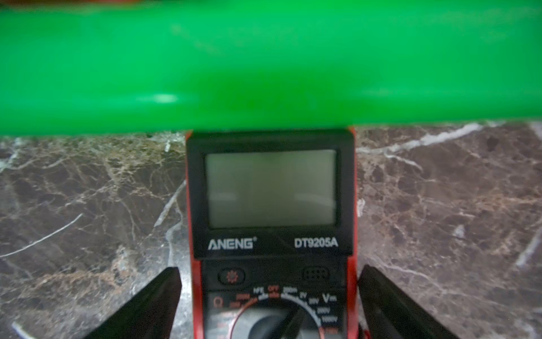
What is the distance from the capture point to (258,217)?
0.311 feet

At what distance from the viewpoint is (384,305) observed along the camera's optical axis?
7.7cm

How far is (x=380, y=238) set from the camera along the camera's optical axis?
12.5cm

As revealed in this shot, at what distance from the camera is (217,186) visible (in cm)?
9.4

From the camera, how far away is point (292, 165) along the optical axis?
9.4cm

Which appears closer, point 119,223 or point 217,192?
point 217,192

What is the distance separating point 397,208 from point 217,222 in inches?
4.49

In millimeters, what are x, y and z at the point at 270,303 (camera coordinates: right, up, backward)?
(1, -62, -94)

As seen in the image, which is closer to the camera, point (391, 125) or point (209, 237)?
point (209, 237)

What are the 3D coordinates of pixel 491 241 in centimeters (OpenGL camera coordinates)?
(14.8, -4.4, -12.6)

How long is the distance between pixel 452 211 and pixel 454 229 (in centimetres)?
1.2

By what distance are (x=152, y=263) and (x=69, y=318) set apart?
0.069 meters

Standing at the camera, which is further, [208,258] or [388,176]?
[388,176]

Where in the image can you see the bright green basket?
[264,74]

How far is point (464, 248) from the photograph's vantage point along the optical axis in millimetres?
126

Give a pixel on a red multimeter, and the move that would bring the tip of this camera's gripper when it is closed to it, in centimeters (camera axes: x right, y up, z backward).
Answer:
(271, 202), offset (0.1, 3.6, 0.0)

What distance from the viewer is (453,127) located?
0.396 feet

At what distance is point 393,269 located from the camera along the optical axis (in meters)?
0.127

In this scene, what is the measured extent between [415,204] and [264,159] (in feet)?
0.347
